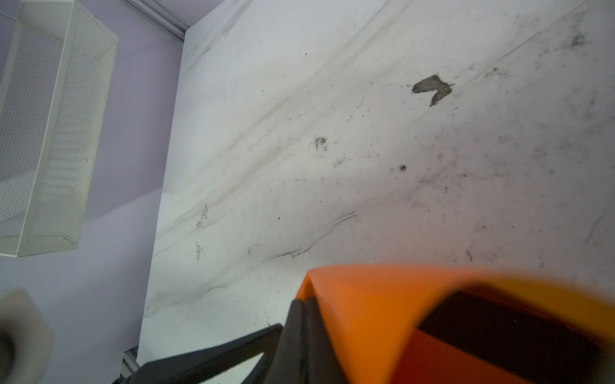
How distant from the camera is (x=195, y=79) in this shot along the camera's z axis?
463 millimetres

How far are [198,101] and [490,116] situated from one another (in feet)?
1.536

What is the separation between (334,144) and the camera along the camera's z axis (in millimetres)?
249

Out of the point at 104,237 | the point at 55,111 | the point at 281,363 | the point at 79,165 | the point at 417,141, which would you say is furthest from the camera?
the point at 104,237

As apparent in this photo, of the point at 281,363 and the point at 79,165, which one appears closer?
the point at 281,363

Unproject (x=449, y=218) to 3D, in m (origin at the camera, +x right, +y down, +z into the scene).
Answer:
(0.120, 0.025, 0.178)

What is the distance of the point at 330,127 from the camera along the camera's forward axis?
0.256 meters

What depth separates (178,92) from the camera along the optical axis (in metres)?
0.505

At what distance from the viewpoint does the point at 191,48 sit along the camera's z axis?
1.629 feet

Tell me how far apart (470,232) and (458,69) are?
0.434ft

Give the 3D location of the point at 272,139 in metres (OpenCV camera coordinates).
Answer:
(-0.044, -0.062, 0.307)

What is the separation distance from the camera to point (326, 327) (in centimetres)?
7.4

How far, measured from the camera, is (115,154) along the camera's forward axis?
45.4 centimetres

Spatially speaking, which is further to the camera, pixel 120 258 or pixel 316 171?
pixel 120 258

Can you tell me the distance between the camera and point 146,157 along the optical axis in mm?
495

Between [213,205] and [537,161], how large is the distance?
386 mm

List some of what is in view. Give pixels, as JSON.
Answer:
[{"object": "small near-black matte gift box", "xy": [505, 332]}]

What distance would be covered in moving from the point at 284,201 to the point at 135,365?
1.586ft
